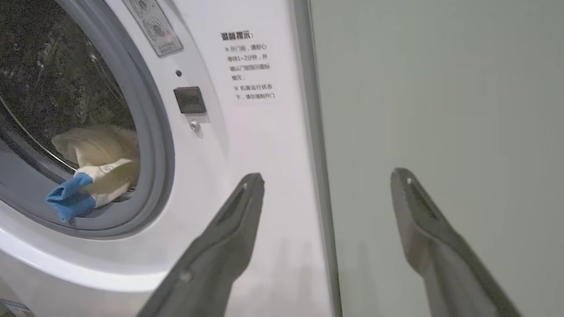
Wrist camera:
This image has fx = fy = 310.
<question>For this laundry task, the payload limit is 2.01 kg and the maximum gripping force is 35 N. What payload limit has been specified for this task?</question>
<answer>2.01 kg</answer>
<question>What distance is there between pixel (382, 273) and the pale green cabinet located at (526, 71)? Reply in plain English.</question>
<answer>roughly 21.2 cm</answer>
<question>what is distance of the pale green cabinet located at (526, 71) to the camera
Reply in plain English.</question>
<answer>About 16.4 cm from the camera.</answer>
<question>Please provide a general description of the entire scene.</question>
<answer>A white front-loading washing machine with fabric items at its drum opening occupies the left side of the view. A plain, pale grey-green surface fills the right side, and two dark gripper fingers extend upward from the bottom edge.</answer>
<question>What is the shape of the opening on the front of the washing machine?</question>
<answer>Round</answer>
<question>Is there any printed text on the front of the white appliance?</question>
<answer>Yes, there is dark printed text on the front of the white appliance.</answer>
